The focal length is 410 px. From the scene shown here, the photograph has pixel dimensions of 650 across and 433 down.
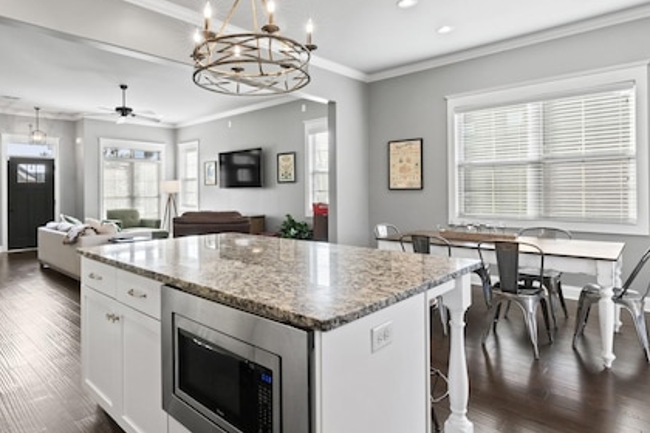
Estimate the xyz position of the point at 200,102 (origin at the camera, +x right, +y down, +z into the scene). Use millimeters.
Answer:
(-2412, -2195, 7587)

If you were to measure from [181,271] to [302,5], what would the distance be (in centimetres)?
303

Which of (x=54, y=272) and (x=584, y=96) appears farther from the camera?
(x=54, y=272)

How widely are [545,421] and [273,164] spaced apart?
6075 mm

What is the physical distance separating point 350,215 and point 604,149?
9.71 ft

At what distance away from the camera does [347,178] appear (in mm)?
5892

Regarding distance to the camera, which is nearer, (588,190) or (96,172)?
(588,190)

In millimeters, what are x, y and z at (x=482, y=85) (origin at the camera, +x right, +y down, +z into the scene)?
(1880, -1614, 5166)

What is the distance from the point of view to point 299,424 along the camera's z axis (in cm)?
118

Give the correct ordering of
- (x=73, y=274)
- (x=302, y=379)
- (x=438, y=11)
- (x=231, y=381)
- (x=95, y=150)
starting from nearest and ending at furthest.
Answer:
(x=302, y=379)
(x=231, y=381)
(x=438, y=11)
(x=73, y=274)
(x=95, y=150)

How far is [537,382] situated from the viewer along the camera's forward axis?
288 cm

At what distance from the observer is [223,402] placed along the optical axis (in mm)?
1431

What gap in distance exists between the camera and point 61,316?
3934 mm

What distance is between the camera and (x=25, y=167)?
318 inches

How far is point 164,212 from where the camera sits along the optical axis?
987 centimetres

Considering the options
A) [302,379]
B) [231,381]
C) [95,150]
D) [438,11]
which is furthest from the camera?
[95,150]

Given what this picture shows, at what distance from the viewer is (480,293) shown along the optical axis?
515 cm

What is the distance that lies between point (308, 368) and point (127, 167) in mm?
9447

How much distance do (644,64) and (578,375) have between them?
3.10 m

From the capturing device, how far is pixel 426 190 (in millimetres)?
5718

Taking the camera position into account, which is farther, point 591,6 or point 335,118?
point 335,118

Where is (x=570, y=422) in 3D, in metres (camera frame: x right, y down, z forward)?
(1.27, 1.07, 2.44)

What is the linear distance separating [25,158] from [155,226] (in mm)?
3059
